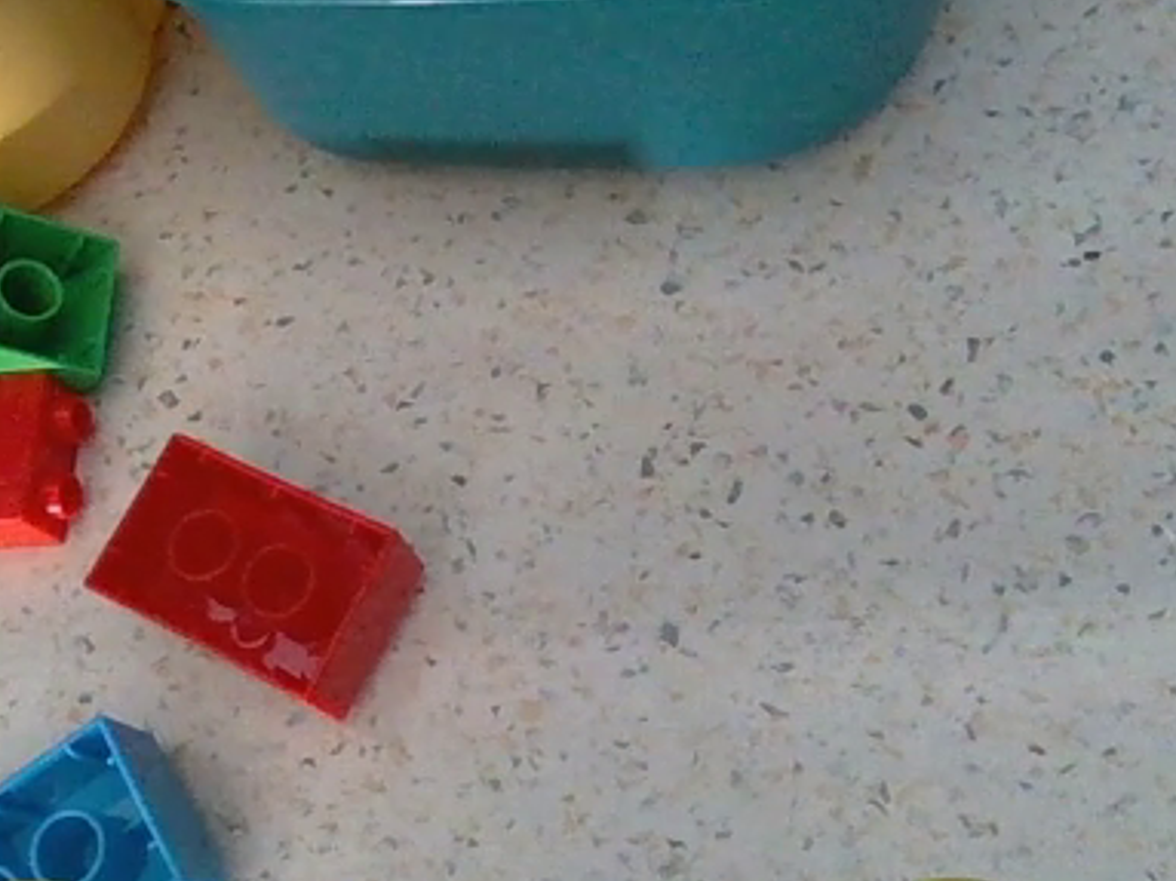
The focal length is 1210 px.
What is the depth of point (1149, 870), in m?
0.178
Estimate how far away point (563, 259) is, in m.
0.237
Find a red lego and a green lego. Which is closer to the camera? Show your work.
Red lego: pixel (268, 575), depth ≈ 20.2 cm
Green lego: pixel (29, 283), depth ≈ 24.2 cm
Depths: 20.2 < 24.2
Answer: red lego
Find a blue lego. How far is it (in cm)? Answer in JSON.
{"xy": [99, 821], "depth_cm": 19.0}
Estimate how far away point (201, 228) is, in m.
0.259
